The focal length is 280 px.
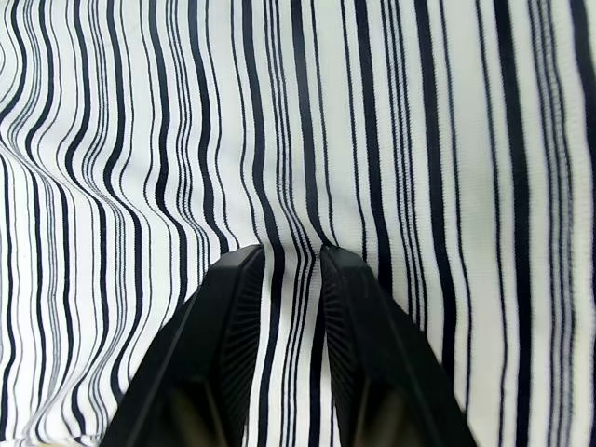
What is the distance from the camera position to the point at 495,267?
0.277 feet

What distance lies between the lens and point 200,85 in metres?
0.112

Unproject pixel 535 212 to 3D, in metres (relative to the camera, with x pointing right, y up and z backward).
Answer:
(0.066, 0.008, -0.080)

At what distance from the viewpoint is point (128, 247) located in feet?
0.425

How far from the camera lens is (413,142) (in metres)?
0.089

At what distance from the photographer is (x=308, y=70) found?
0.318 feet

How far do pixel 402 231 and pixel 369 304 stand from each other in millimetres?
38

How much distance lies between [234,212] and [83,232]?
8.1 cm

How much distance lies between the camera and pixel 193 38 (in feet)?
0.358

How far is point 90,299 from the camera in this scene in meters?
0.140

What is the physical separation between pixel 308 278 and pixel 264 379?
1.79 inches

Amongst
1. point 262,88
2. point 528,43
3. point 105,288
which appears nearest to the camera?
point 528,43

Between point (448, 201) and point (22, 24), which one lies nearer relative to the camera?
point (448, 201)

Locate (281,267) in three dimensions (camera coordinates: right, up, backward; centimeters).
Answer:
(-0.7, -1.1, -10.9)

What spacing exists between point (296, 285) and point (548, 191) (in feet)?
0.270

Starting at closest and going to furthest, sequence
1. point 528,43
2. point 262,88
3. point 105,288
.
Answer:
point 528,43 → point 262,88 → point 105,288

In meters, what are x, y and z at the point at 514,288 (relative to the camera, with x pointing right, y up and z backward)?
(0.063, -0.014, -0.084)

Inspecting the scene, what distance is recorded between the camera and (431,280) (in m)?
0.091

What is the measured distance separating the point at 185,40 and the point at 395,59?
0.265 feet

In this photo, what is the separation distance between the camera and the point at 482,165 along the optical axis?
8.3 centimetres

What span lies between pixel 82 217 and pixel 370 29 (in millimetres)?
145

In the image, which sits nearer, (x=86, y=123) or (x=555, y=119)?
(x=555, y=119)
